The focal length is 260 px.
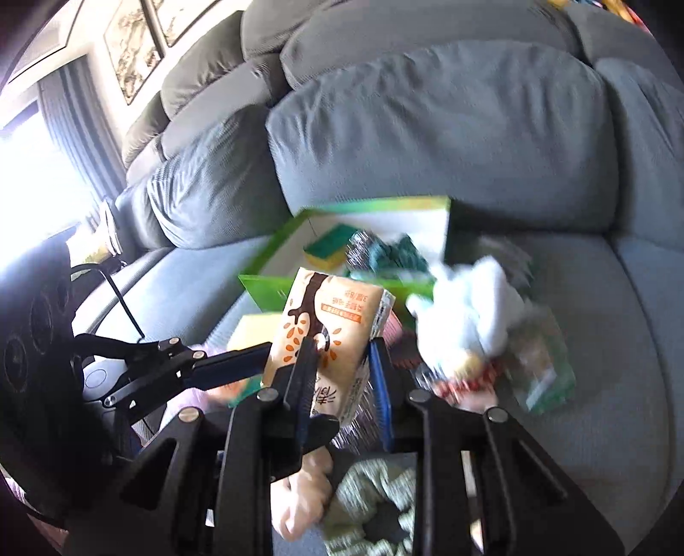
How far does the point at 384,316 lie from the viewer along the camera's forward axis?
5.01 inches

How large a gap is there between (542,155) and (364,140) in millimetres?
281

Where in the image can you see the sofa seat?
(607, 406)

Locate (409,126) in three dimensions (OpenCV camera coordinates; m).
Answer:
(0.100, -0.234, 0.345)

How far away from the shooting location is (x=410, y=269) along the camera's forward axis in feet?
1.07

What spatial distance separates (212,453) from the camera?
61 millimetres

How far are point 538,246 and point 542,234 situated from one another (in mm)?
39

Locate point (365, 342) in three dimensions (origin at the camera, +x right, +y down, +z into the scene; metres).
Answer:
(0.010, 0.029, 0.116)

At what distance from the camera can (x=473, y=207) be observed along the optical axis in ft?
1.18

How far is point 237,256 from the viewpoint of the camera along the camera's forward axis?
580mm

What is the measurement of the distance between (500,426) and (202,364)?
13.8 cm

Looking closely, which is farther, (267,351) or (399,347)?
(399,347)

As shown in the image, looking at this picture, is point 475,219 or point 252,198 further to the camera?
point 252,198

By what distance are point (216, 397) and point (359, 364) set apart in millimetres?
214

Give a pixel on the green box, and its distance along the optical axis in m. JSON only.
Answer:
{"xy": [265, 287], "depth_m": 0.348}

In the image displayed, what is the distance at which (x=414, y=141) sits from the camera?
349 millimetres

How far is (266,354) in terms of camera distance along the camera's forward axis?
141 millimetres

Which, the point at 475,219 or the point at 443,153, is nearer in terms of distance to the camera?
the point at 443,153

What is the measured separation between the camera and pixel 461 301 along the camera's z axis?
0.660 ft
